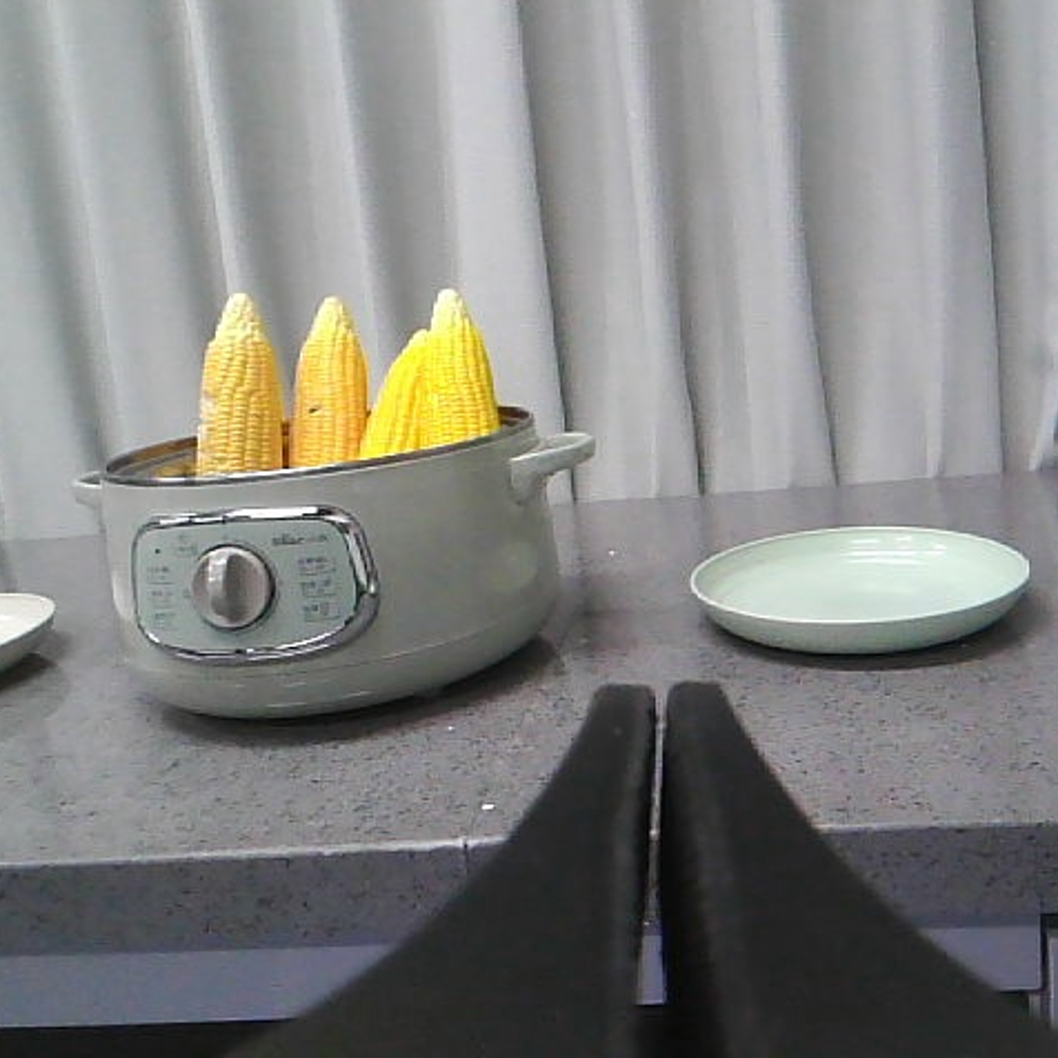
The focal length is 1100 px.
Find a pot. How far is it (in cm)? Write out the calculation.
Pixel: (285, 592)
Endpoints: (111, 589), (553, 546)
Size in pixels = sqrt((553 - 111)**2 + (589 - 546)**2) = 444 px
Actual size ~ 22.8 cm
Depth = focal length * actual size / size in pixels = 1100 * 22.8 / 444 = 56.5 cm
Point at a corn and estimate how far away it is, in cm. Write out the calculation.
Pixel: (330, 412)
Endpoints: (295, 380), (366, 387)
Size in pixels = sqrt((366 - 295)**2 + (387 - 380)**2) = 71 px
Actual size ~ 4.3 cm
Depth = focal length * actual size / size in pixels = 1100 * 4.3 / 71 = 66.6 cm
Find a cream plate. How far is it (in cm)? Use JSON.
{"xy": [832, 590], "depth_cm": 69.3}
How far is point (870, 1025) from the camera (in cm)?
6.1
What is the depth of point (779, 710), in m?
0.54
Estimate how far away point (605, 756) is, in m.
0.10
